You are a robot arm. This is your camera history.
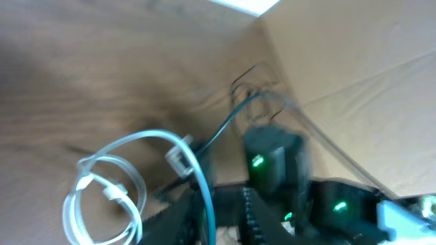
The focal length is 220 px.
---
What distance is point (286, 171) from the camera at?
22.1 cm
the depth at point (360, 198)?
23.5 cm
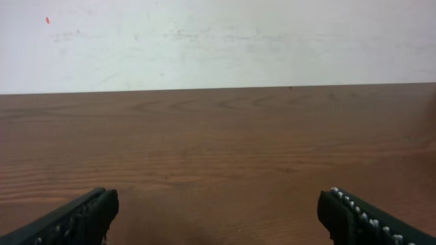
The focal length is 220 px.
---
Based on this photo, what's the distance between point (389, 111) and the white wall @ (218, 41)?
49.2 cm
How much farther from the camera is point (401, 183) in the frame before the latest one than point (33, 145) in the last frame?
32.3 cm
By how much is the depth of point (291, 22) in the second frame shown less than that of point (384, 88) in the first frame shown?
10.3 cm
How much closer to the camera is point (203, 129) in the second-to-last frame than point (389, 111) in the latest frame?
11.3 cm
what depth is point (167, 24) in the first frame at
49.6 cm
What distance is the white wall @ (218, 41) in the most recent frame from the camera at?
56.0 cm
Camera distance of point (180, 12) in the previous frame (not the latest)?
54.3 cm
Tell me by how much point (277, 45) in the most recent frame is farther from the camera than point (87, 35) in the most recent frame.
11.1 cm
